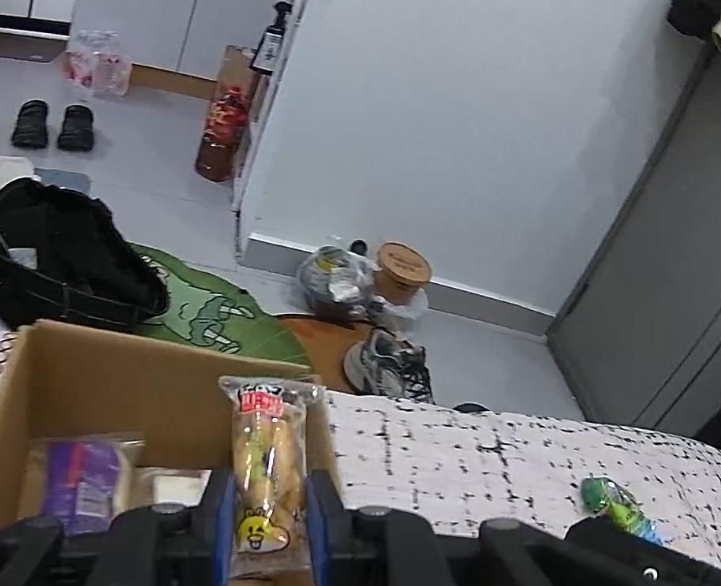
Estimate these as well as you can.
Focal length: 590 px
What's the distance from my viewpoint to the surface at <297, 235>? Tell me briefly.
Close to 1444 mm.
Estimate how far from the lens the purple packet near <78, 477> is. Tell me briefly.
About 256 mm.
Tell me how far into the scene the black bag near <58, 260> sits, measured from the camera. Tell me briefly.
Its depth is about 880 mm.
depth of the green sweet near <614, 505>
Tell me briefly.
418 mm from the camera.
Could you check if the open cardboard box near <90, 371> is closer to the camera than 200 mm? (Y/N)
N.
